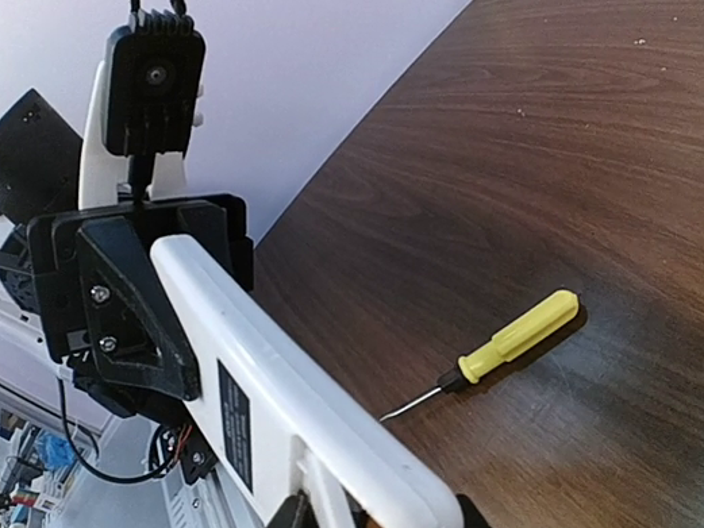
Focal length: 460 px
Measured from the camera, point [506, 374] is 26.4 centimetres away.
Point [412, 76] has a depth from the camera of 60.7 centimetres.
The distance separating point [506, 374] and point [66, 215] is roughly 24.9 centimetres.
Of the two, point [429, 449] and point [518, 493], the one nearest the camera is point [518, 493].
